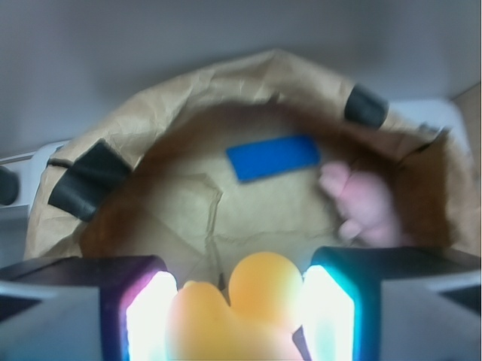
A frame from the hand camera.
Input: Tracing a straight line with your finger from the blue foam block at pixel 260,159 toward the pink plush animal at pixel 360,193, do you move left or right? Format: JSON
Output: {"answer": "right"}
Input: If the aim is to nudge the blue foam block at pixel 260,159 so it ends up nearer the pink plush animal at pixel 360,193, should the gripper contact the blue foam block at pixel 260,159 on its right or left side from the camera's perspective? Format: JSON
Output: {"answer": "left"}
